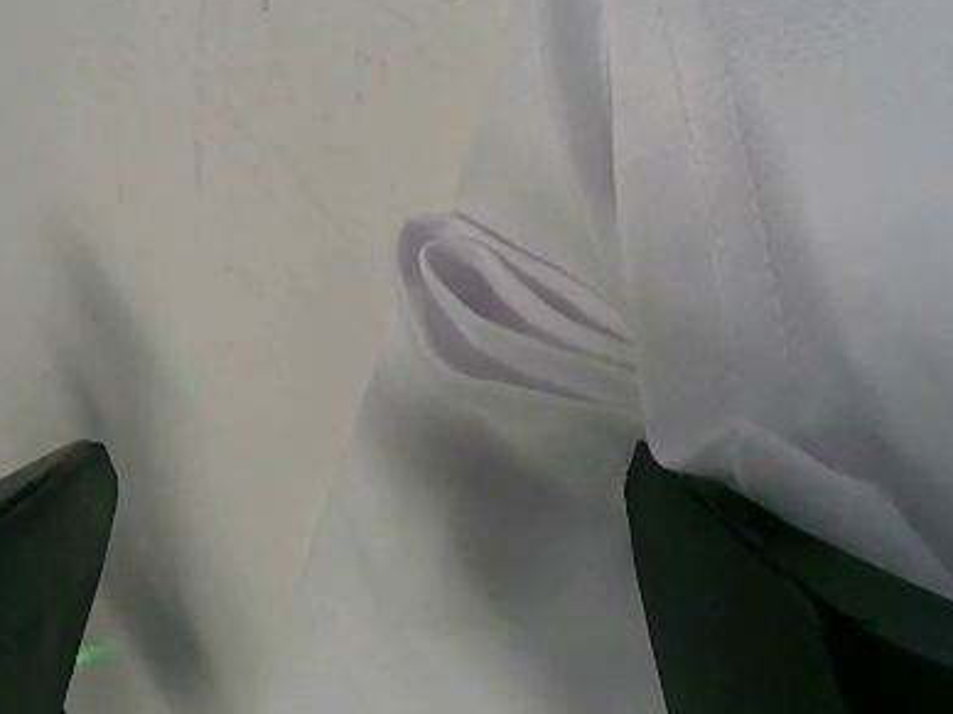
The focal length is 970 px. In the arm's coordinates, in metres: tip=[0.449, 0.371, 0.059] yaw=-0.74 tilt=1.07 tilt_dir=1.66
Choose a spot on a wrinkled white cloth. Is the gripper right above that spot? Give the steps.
Wrinkled white cloth: at (828, 187)
Where the gripper would land: (527, 424)
Offset right in the image ≈ 0.052 m
Offset up in the image ≈ 0.045 m
Image right, in the arm's axes = (cos(yaw), sin(yaw)) = (cos(-0.74), sin(-0.74)) = (0.738, -0.674)
Image up, in the arm's axes = (-sin(yaw), cos(yaw)) = (0.674, 0.738)
Move = offset right · image right + offset up · image up = 0.052 · (0.738, -0.674) + 0.045 · (0.674, 0.738) = (0.069, -0.002) m
New position = tip + move = (0.449, 0.371) + (0.069, -0.002) = (0.518, 0.369) m
Length of the move = √(0.069² + (-0.002)²) = 0.069 m
Lined up (within 0.02 m)? 0.069 ≥ 0.02, so no
